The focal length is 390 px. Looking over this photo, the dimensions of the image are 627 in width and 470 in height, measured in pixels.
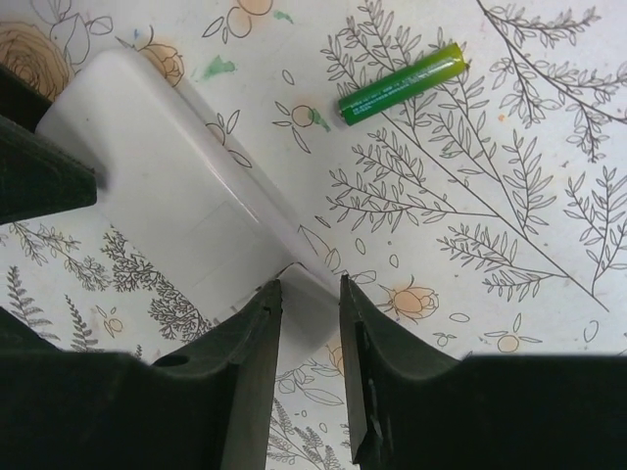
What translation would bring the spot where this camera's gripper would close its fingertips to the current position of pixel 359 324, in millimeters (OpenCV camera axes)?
(13, 2, -52)

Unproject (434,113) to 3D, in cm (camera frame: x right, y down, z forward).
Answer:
(4.4, -4.6, 13.9)

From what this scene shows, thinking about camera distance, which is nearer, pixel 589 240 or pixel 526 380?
pixel 526 380

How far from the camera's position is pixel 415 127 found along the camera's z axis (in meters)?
0.141

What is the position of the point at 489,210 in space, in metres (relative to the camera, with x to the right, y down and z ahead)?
(0.068, -0.011, 0.149)

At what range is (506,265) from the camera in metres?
0.157

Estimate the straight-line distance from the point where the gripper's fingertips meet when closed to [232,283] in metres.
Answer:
0.031

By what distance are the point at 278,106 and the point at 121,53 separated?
5.6 cm

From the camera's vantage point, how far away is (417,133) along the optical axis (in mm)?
142

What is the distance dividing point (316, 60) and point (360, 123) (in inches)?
1.07

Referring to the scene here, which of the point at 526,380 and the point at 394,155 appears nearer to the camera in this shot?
the point at 526,380

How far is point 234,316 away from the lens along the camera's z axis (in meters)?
0.104

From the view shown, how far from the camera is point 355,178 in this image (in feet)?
0.495

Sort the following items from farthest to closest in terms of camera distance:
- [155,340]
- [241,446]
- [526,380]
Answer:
[155,340], [241,446], [526,380]

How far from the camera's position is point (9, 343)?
20.9 cm

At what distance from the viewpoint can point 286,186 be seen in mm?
156

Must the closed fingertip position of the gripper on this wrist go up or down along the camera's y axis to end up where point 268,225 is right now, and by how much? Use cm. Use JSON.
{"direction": "up", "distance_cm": 2.4}

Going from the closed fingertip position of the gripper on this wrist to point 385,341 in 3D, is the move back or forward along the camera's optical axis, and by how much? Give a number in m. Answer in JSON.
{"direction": "back", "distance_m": 0.063}

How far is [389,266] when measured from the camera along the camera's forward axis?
16.3 cm

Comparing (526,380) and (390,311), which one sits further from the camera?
(390,311)

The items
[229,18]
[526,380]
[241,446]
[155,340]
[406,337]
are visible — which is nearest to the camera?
[526,380]

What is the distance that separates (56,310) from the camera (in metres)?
0.194

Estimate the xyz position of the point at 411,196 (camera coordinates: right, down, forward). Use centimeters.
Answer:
(3.8, -1.7, 15.1)

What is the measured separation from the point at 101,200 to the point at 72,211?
0.037m

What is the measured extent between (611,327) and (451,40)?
135 mm

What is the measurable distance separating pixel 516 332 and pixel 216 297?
0.130 meters
